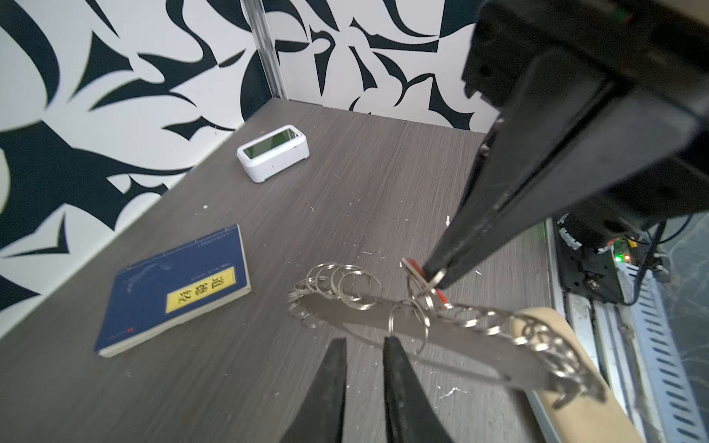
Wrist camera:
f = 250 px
Looking at the white digital clock seen at (277, 150), how wide is it? Answer in millimeters. Answer: 81mm.
Distance from the blue book seen at (188, 280) to the white digital clock seen at (277, 150)? Answer in millimeters. Answer: 265mm.
Figure out the length of the white digital clock seen at (277, 150). Answer in millimeters. Answer: 136mm.
In this picture, how far from the camera is the yellow label seen at (210, 285)? Answer in millimeters. Answer: 362mm.
closest to cam between the white digital clock seen at (277, 150) and the blue book seen at (188, 280)? Answer: The blue book.
